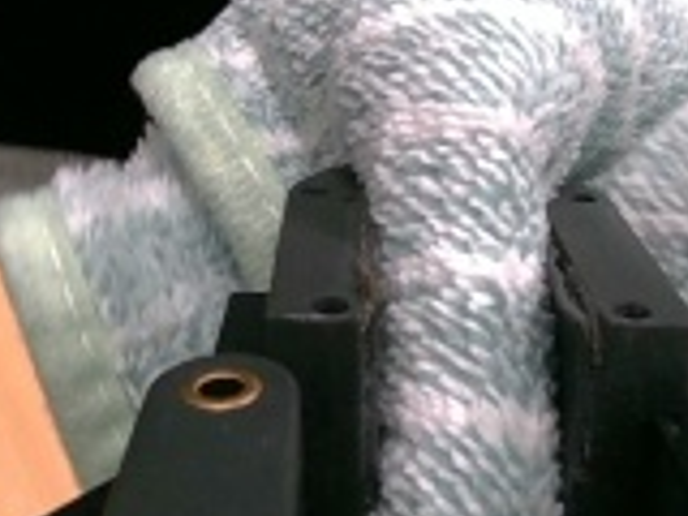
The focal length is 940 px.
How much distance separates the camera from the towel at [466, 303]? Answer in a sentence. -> Seen from the camera, the towel at [466, 303] lies at a depth of 85 mm.
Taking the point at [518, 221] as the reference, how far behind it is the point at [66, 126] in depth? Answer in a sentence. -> The front-to-back separation from the point at [518, 221] back to the point at [66, 126] is 1162 mm.
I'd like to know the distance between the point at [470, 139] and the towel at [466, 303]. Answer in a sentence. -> The estimated distance from the towel at [466, 303] to the point at [470, 139] is 17 mm.
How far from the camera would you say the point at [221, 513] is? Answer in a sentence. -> The image puts the point at [221, 513] at a depth of 59 mm.
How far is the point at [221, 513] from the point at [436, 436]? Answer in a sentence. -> From the point at [221, 513] to the point at [436, 436] it is 27 mm.
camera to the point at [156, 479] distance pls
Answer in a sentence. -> The image puts the point at [156, 479] at a depth of 62 mm.
